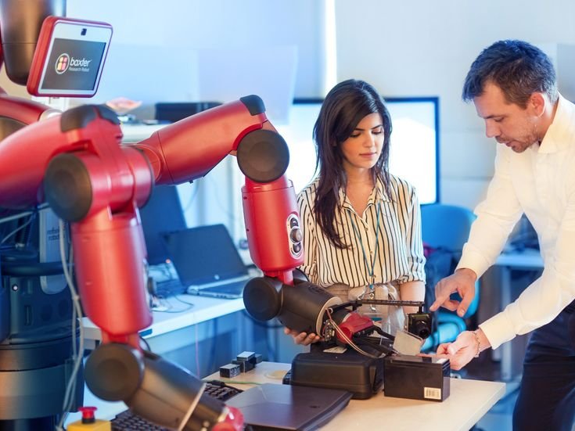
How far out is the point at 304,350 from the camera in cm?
340

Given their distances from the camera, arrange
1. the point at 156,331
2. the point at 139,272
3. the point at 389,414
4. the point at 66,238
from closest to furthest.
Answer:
1. the point at 139,272
2. the point at 66,238
3. the point at 389,414
4. the point at 156,331

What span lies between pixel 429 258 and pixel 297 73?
1.37 meters

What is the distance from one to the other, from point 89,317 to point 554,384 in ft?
5.15

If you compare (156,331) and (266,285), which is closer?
(266,285)

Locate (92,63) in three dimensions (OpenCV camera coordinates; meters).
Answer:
(-0.33, -0.25, 1.50)

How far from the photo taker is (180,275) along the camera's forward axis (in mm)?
3310

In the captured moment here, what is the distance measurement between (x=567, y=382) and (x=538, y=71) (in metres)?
0.82

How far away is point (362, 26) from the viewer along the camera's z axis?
4682 mm

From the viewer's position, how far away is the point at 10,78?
1.52 m

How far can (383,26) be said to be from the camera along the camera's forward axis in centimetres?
463

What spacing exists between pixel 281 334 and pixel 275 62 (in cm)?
127

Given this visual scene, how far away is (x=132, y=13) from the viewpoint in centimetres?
358

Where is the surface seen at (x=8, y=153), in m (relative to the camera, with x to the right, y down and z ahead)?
(-0.38, -0.08, 1.22)

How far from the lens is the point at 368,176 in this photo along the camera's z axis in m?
2.52

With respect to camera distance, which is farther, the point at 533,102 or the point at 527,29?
the point at 527,29

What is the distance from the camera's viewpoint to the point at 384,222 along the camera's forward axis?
2.48 metres

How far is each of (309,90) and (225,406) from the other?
3616mm

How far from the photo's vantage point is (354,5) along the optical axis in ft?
15.4

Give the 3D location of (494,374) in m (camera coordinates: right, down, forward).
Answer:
(0.97, 0.75, 4.22)

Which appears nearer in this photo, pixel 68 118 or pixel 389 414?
pixel 68 118

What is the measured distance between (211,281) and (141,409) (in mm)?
2216

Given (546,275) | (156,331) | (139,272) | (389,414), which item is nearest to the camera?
(139,272)
